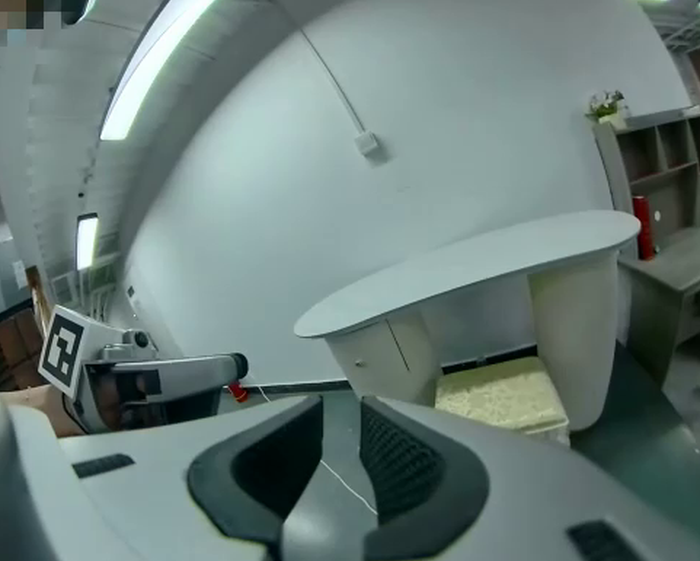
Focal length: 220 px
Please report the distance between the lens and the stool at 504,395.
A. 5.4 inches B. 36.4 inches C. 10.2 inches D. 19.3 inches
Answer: D
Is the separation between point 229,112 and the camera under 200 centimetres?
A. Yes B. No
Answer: A
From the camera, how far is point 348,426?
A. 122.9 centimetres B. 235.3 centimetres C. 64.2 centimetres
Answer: A
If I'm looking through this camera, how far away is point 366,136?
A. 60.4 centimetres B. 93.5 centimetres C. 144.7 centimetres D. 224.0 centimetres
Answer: B
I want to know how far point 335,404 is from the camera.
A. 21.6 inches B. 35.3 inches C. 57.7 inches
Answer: C
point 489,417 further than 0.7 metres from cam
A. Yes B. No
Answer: B
